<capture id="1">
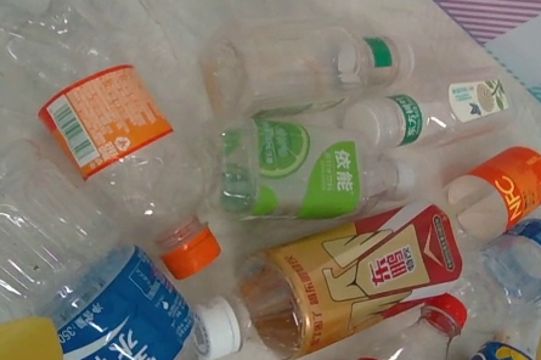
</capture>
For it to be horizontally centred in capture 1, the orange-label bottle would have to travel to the right.
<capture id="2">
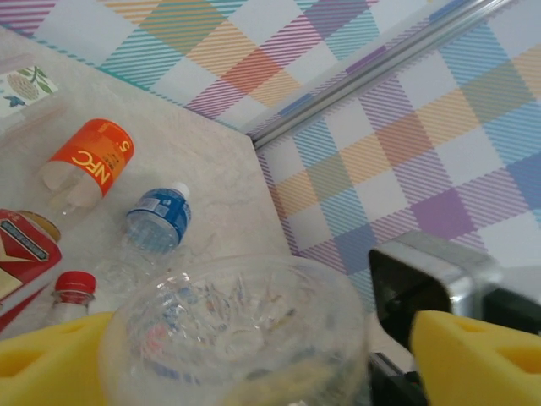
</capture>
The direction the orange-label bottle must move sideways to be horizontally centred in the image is right.
